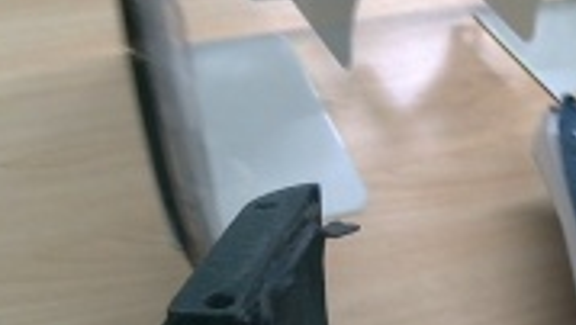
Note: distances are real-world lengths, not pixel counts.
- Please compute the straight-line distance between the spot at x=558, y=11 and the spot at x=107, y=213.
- Around 30.7 cm.
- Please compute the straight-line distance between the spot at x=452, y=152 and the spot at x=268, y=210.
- Around 25.2 cm.
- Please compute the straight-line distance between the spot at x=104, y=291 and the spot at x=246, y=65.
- Around 14.9 cm.
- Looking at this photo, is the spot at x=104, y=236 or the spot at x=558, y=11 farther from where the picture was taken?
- The spot at x=558, y=11.
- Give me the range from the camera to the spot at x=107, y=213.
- Around 29.9 cm.
